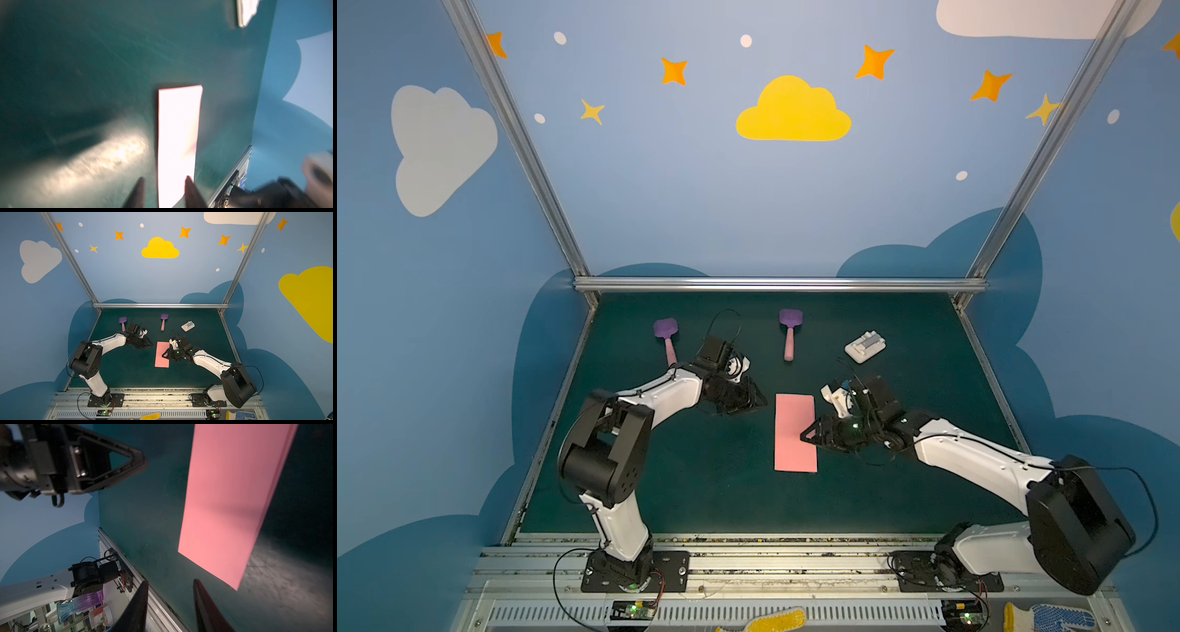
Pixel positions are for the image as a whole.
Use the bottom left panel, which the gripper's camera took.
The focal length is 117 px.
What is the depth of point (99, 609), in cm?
68.7
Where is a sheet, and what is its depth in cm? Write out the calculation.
Pixel: (225, 505)
Edges: (188, 478), (267, 507)
Size in the image = √((267 - 188)² + (507 - 478)²) = 84 px
True size ≈ 10.3 cm
Distance = focal length × true size / size in the image = 117 × 10.3 / 84 = 14.3 cm
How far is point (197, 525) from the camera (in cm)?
17.7
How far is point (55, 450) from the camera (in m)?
0.112
